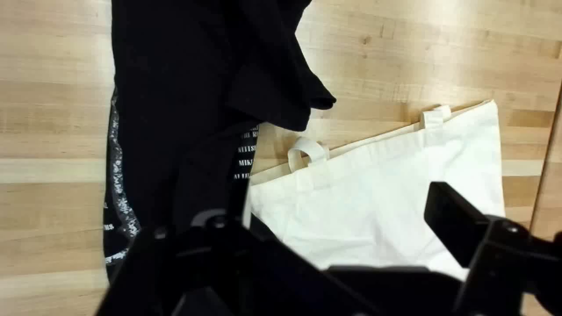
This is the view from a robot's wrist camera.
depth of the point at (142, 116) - 0.315 m
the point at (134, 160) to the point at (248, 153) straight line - 0.120 m
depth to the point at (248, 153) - 0.372 m
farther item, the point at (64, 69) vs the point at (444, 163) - The point at (444, 163)
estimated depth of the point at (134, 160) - 0.328 m
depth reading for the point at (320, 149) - 0.387 m
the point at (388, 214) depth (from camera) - 0.452 m
